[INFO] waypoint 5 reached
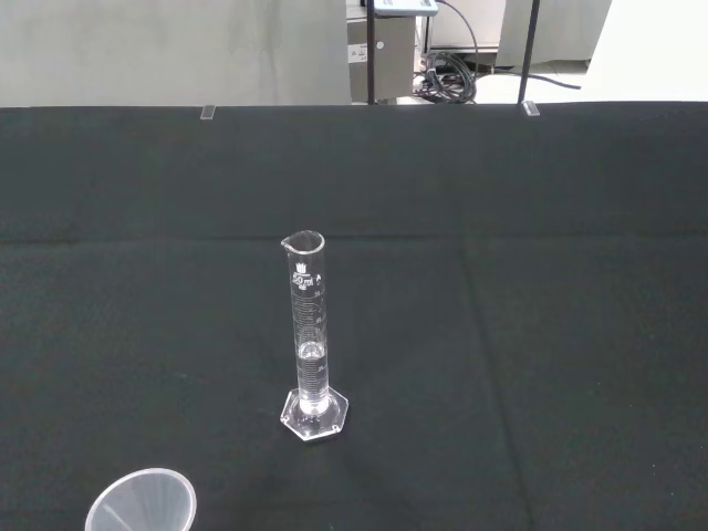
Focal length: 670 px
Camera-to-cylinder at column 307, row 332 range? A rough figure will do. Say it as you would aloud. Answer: fifty-three centimetres
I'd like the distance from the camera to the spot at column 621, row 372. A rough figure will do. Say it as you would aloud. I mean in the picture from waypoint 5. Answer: sixty-five centimetres
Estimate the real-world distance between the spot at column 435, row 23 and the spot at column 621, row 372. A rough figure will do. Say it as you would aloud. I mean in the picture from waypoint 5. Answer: two hundred twenty-two centimetres
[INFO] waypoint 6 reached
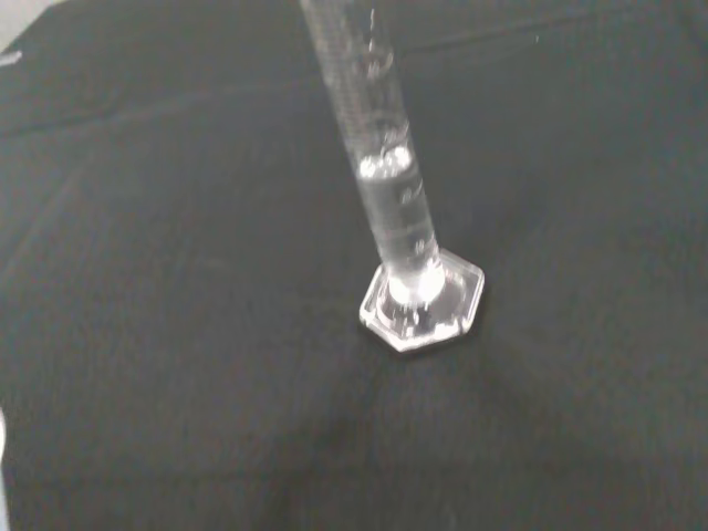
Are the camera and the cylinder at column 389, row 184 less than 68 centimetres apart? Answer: yep
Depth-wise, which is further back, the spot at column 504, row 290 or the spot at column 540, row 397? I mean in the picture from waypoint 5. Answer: the spot at column 504, row 290
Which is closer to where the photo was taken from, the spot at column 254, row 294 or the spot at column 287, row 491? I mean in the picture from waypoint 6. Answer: the spot at column 287, row 491
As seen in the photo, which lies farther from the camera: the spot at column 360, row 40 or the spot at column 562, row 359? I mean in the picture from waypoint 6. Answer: the spot at column 562, row 359
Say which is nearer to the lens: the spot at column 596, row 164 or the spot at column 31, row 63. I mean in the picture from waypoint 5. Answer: the spot at column 596, row 164
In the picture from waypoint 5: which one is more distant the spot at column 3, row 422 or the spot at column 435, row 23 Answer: the spot at column 435, row 23
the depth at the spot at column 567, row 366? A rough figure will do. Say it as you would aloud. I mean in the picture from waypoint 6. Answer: twenty-eight centimetres
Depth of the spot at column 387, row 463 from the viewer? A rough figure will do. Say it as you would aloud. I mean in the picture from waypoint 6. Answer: twenty-seven centimetres
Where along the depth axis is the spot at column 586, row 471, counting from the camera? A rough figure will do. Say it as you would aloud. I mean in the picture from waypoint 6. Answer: twenty-five centimetres
